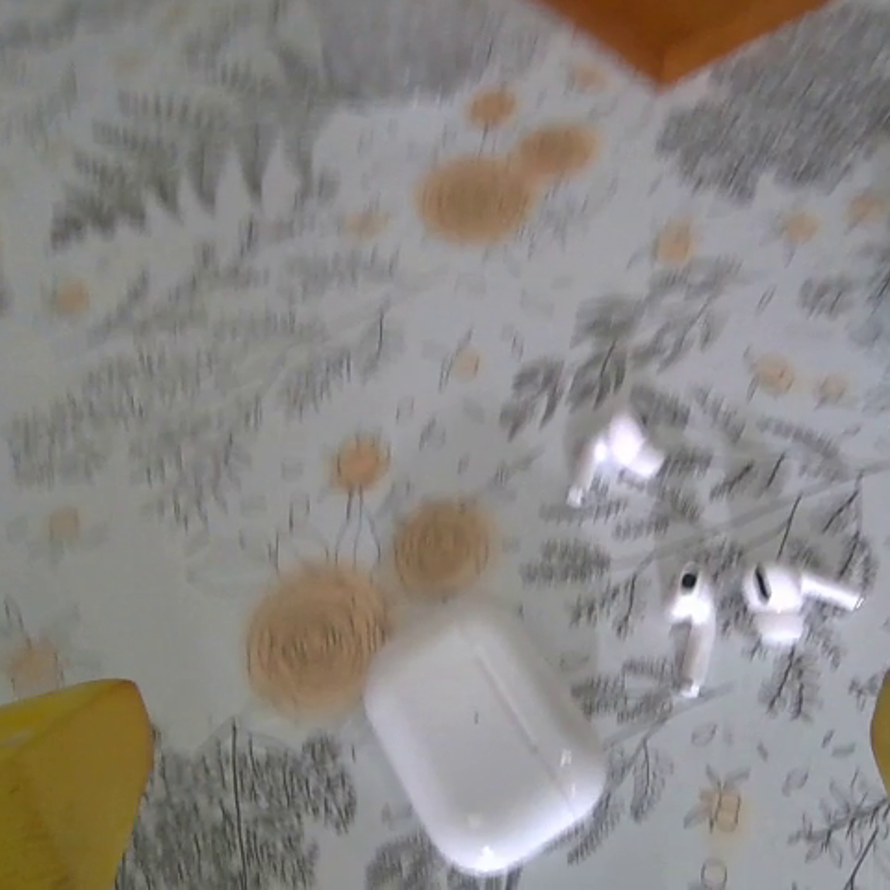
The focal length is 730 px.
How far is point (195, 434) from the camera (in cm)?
23.1
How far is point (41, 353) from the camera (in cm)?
25.0
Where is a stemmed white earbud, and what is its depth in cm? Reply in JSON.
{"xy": [623, 445], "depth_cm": 21.0}
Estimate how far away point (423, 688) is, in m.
0.169
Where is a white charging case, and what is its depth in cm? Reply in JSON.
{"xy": [495, 755], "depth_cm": 16.1}
